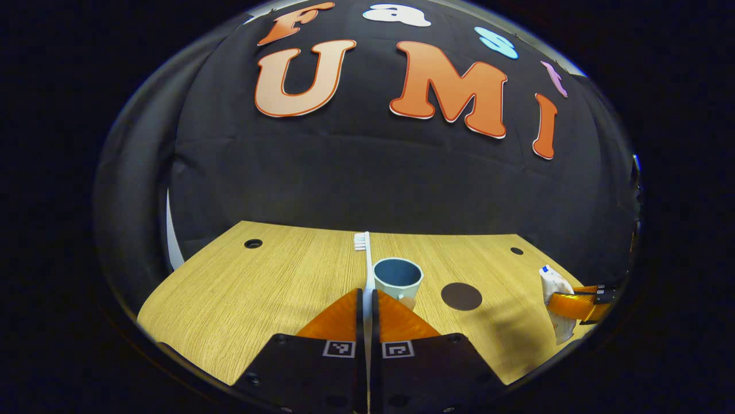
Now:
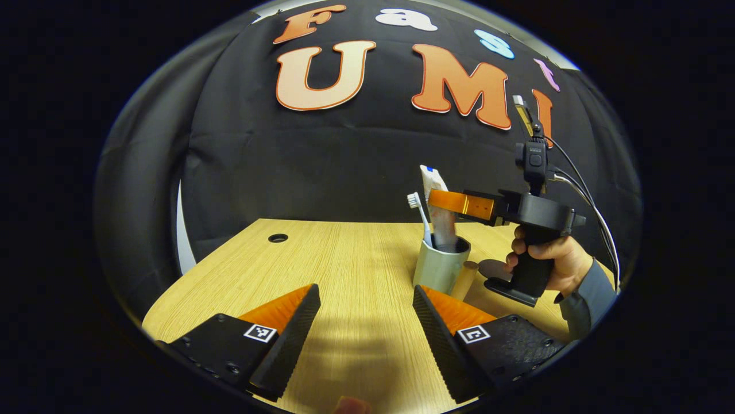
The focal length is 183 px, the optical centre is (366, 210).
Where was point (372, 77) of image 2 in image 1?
[349, 80]
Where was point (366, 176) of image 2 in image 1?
[340, 185]
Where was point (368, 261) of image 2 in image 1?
[329, 275]
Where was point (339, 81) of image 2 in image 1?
[314, 86]
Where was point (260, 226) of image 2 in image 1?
[240, 229]
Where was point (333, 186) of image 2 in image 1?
[307, 194]
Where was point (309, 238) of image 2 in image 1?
[281, 246]
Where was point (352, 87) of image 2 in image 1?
[326, 91]
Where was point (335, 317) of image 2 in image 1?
[284, 327]
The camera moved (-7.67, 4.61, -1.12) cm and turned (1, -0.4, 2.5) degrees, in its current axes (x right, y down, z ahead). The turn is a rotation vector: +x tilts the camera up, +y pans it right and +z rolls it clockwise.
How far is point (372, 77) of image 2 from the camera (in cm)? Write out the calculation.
In image 1: (349, 80)
Lens distortion: too large to triangulate
Estimated depth ≈ 40.6 cm
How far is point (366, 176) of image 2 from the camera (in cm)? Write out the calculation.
In image 1: (340, 185)
Lens distortion: small
Corrected for the turn = (340, 185) rotated by (-1, 0.4, -2.5) degrees = (340, 189)
Shift in x = 340 − 366 = -26 px
Pixels from centre = 340 − 366 = -26 px
Depth = (focal length × move right − pixels from centre × move ahead) / shift = (183 × (-7.67) − (-26) × (-1.12)) / (-26) = (-1403.61 − 29.12) / (-26) = -1432.73 / (-26) = 55.1 cm
